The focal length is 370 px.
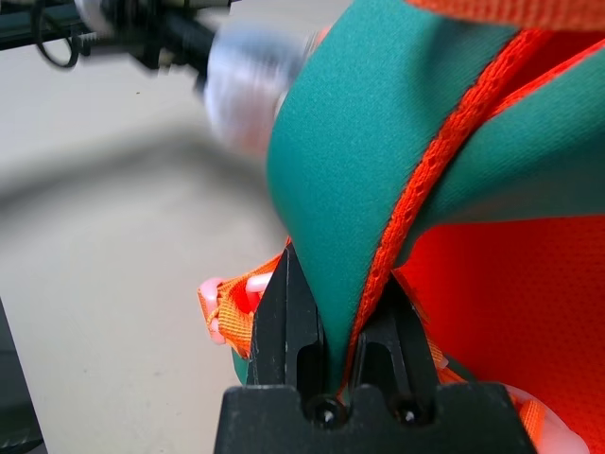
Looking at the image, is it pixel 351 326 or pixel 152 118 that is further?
pixel 152 118

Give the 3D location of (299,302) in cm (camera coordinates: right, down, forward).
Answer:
(0.0, 1.8, 9.0)

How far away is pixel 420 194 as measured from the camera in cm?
6.6

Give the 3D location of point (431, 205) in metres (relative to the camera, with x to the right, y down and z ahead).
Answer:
(0.025, -0.004, 0.069)

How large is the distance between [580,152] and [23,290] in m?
0.35

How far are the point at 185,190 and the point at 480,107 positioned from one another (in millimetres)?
352

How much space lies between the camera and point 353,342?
0.275 feet

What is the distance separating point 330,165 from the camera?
0.08 m

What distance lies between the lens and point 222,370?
0.25 meters

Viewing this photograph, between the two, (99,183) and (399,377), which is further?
(99,183)

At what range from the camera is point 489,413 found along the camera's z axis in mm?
60

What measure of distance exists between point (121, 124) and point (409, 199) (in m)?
0.49

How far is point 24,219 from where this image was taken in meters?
0.35

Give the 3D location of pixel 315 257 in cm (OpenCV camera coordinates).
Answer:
(0.4, 0.7, 8.6)

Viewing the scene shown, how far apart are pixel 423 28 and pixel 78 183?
409 millimetres

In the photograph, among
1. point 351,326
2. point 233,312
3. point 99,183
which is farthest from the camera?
point 99,183

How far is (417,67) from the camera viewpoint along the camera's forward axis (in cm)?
6.5

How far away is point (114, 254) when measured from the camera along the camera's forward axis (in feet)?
1.04

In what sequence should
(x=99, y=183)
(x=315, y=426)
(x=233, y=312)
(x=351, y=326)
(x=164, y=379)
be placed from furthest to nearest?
(x=99, y=183), (x=164, y=379), (x=233, y=312), (x=351, y=326), (x=315, y=426)

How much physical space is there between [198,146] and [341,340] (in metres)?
0.40

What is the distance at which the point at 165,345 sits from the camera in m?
0.26

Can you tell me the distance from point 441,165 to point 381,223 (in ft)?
0.05
